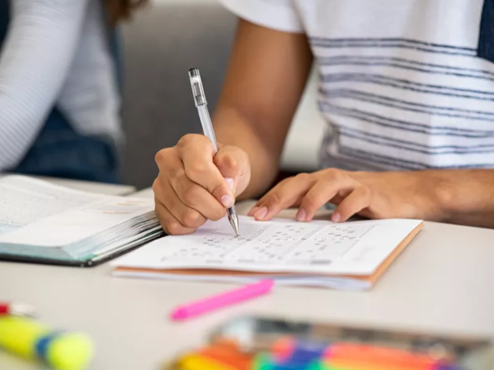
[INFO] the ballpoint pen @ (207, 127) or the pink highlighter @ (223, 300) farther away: The ballpoint pen
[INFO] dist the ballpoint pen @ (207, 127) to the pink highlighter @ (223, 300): 21.9 cm
